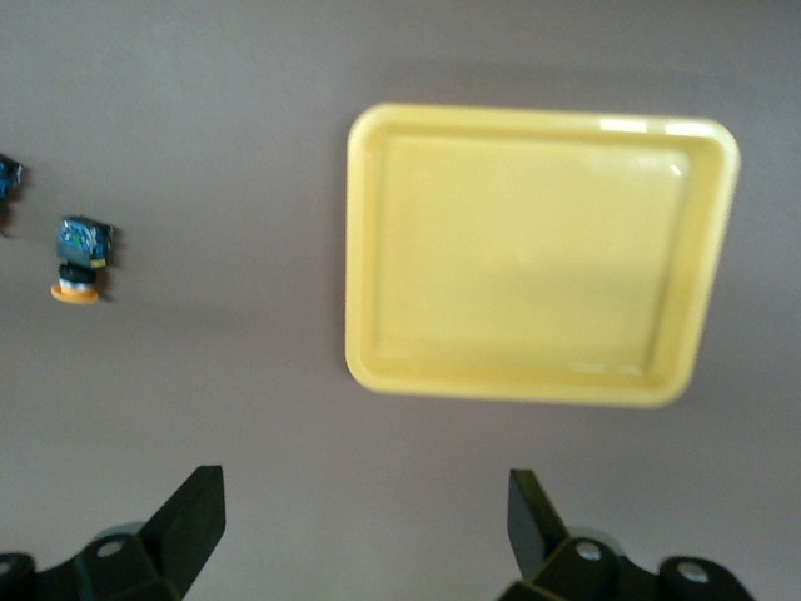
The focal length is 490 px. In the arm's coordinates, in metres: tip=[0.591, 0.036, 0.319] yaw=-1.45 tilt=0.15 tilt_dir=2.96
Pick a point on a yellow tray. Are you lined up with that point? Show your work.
Yellow tray: at (532, 251)
Going straight down, the gripper lands at: (403, 280)
Error right in the image ~ 0.123 m
Error up in the image ~ 0.028 m
Image right, in the arm's axes = (cos(yaw), sin(yaw)) = (cos(-1.45), sin(-1.45)) = (0.121, -0.993)
Image up, in the arm's axes = (-sin(yaw), cos(yaw)) = (0.993, 0.121)
Move = error right * image right + error up * image up = 0.123 * (0.121, -0.993) + 0.028 * (0.993, 0.121) = (0.043, -0.119) m
Target = tip + move = (0.591, 0.036) + (0.043, -0.119) = (0.634, -0.083) m
Distance to move = sqrt(0.043**2 + (-0.119)**2) = 0.127 m
Lined up (within 0.02 m)? 0.127 >= 0.02, so no
